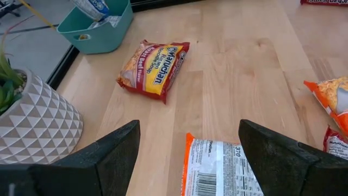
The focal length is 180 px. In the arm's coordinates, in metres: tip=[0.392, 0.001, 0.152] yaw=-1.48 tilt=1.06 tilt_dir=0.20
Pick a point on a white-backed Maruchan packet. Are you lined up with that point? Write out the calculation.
White-backed Maruchan packet: at (220, 169)
Spot straight below the gripper: (206, 184)
Offset right in the image ≈ 0.018 m
Offset up in the image ≈ 0.014 m
Image right, in the arm's axes = (cos(yaw), sin(yaw)) = (cos(-1.48), sin(-1.48)) = (0.091, -0.996)
Image up, in the arm's axes = (-sin(yaw), cos(yaw)) = (0.996, 0.091)
Move = offset right × image right + offset up × image up = 0.018 × (0.091, -0.996) + 0.014 × (0.996, 0.091) = (0.016, -0.017) m
New position = tip + move = (0.392, 0.001) + (0.016, -0.017) = (0.408, -0.016) m
Distance to move = √(0.016² + (-0.017)²) = 0.023 m
Lined up (within 0.02 m)? 0.023 ≥ 0.02, so no
